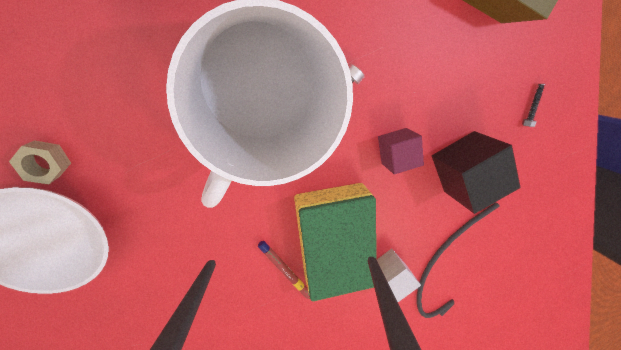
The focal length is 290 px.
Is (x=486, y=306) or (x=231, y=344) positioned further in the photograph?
(x=486, y=306)

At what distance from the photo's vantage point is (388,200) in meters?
0.29

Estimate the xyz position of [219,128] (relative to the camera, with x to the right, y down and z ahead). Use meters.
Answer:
(-0.065, -0.033, 0.208)

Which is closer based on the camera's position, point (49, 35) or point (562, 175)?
point (49, 35)

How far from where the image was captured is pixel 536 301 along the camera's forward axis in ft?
1.32

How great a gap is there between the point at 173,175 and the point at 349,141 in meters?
0.15

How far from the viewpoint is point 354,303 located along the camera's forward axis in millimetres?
335

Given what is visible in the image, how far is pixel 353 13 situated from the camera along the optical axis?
0.21m

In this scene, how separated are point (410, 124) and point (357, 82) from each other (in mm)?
70

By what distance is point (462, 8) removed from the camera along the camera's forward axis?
229 mm

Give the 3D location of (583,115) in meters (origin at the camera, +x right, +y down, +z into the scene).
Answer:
(0.273, -0.060, 0.293)

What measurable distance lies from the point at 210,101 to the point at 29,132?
0.12 meters

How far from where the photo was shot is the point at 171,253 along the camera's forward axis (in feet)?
0.86

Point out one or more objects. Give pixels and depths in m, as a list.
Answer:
- nut [33,168]: 0.208 m
- cube [477,170]: 0.236 m
- bowl [44,241]: 0.233 m
- pen [283,268]: 0.285 m
- block [401,150]: 0.237 m
- mug [258,94]: 0.220 m

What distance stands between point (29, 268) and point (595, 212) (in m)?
1.63

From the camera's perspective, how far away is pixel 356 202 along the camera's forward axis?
0.24 m

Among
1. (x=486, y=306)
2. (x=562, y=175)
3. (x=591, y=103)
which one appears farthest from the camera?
(x=486, y=306)

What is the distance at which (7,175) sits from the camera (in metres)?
0.21
